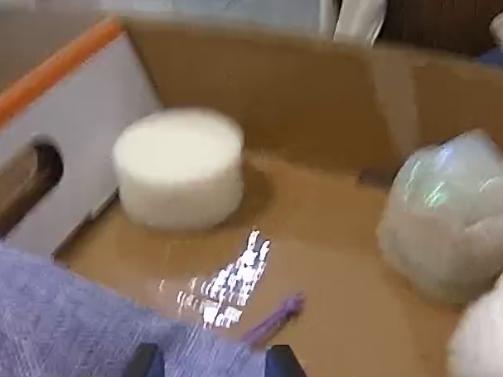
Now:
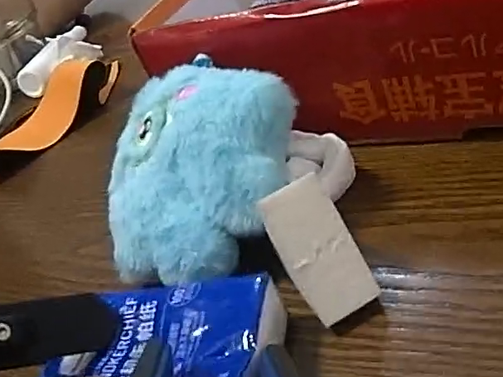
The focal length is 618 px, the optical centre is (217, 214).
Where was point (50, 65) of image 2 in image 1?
out of view
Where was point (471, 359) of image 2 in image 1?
out of view
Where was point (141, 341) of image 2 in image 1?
out of view
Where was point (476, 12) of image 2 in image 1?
out of view
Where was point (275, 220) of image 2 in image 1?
out of view
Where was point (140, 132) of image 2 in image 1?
out of view
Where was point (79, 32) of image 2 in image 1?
out of view
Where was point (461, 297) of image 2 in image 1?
out of view
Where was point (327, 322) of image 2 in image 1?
out of view
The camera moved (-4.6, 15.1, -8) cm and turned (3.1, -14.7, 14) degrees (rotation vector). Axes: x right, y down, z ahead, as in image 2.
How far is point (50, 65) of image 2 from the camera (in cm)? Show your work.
Same point in image 1: out of view, so can't triangulate
Depth ≈ 49.2 cm
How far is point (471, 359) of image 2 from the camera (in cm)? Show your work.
Same point in image 1: out of view, so can't triangulate
Depth ≈ 15.8 cm
